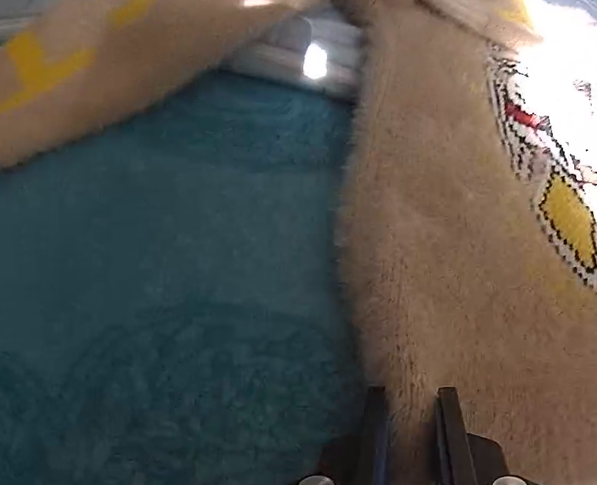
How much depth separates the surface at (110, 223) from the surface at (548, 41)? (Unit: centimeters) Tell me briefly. That's about 9.6cm.
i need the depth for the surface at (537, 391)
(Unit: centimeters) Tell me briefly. Approximately 12.3cm.
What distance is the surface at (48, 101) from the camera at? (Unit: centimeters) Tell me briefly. Around 17.1cm.
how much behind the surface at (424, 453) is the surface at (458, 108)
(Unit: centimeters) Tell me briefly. 8.7cm more distance.
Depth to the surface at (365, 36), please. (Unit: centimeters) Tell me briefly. The camera is 21.9cm from the surface at (365, 36).
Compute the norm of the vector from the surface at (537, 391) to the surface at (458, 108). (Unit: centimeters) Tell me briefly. Roughly 13.2cm.
